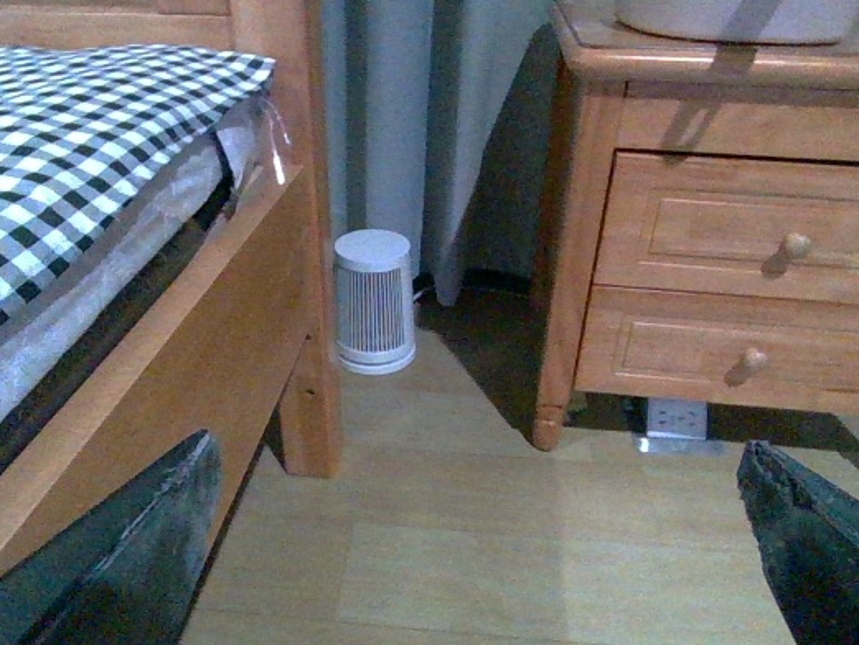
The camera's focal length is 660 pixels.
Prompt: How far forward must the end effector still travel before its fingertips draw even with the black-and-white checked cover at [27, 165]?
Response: 0.204 m

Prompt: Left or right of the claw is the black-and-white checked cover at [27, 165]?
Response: Left

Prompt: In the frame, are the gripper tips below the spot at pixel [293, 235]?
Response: Yes

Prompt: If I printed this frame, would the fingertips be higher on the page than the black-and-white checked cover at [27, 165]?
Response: No

